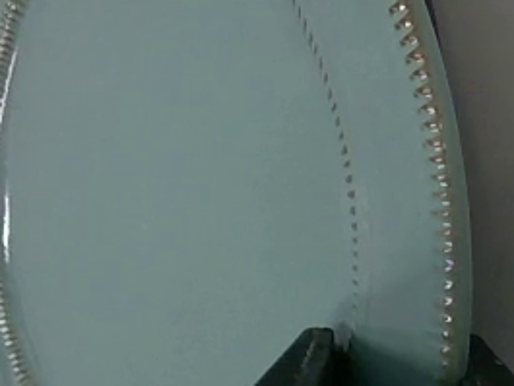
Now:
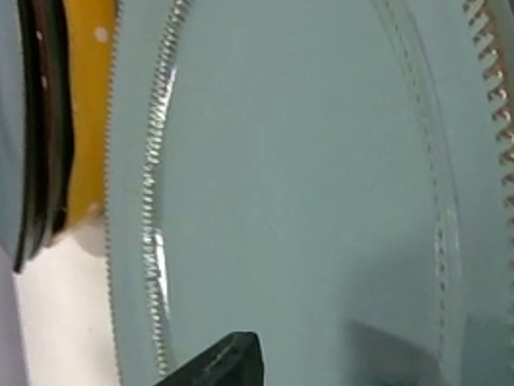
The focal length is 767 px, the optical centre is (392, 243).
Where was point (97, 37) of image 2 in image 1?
out of view
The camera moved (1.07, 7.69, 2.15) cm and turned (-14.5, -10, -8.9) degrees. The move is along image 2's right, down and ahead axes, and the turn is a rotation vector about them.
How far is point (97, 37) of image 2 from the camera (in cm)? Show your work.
In image 1: out of view, so can't triangulate
Depth ≈ 31.3 cm
